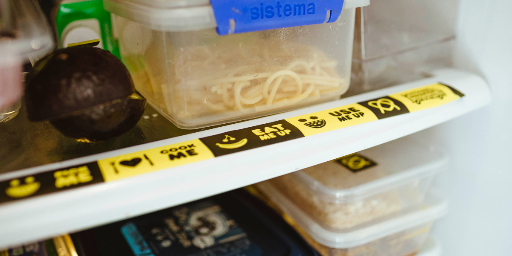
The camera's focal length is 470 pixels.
need width of the dark avocado half at (83, 94)
No need to be exact.
=> Just about 8 cm.
How far away from the viewer does the dark avocado half at (83, 94) sit? No need to be exact.
=> 32 cm, roughly.
